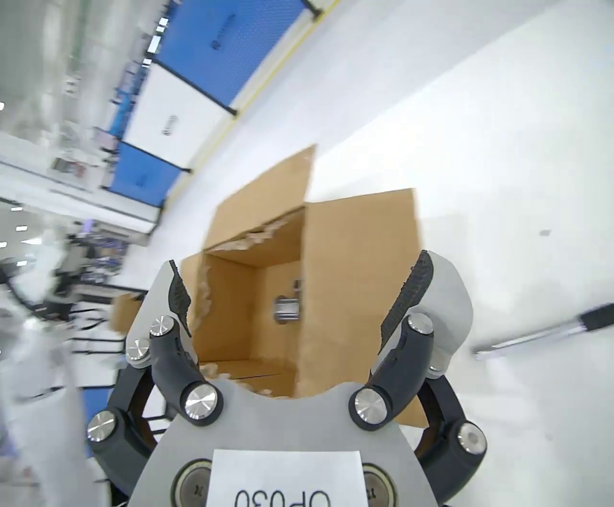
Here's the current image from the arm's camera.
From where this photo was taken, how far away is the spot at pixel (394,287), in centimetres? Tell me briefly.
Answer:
The camera sees the spot at pixel (394,287) at a depth of 21.4cm.
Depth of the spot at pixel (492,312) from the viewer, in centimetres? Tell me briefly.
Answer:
The depth of the spot at pixel (492,312) is 25.6cm.
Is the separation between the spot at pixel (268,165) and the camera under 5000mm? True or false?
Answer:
true
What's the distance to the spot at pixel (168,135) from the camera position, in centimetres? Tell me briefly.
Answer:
The estimated depth of the spot at pixel (168,135) from the camera is 311.4cm.
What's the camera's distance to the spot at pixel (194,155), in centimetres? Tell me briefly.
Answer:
The depth of the spot at pixel (194,155) is 347.8cm.
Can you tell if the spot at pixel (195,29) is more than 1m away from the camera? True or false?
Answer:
true
